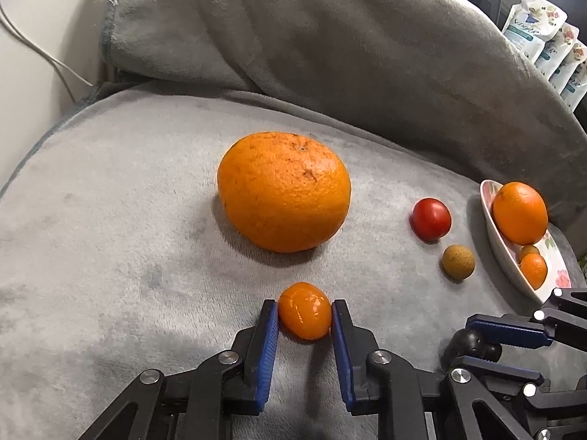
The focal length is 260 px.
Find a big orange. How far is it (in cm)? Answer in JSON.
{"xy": [284, 191], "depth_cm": 11.3}
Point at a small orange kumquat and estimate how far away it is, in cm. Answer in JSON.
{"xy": [305, 317], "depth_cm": 11.2}
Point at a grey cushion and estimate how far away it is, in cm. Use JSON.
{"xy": [95, 255], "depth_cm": 10.7}
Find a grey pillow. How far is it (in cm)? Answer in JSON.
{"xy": [352, 42], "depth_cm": 18.8}
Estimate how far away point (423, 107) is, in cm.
23.3
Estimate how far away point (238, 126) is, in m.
0.208
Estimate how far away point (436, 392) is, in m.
0.064
